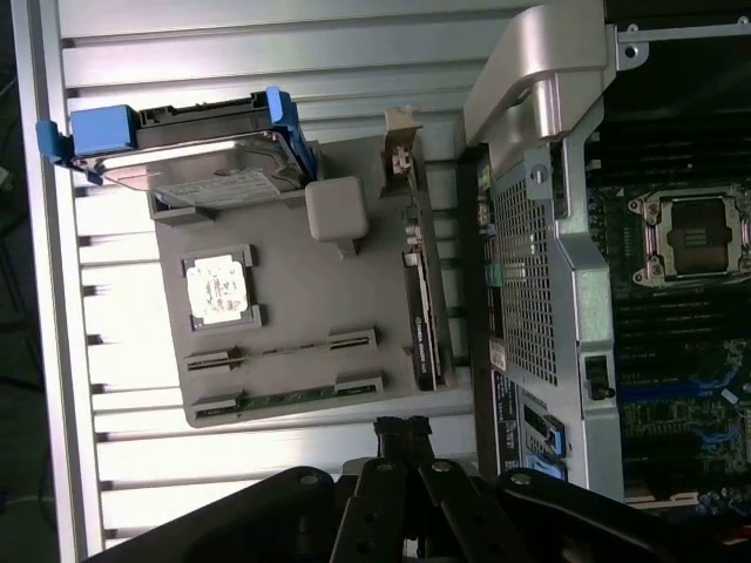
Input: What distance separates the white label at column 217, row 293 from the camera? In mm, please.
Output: 348 mm
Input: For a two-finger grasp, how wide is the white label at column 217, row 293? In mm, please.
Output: 43 mm
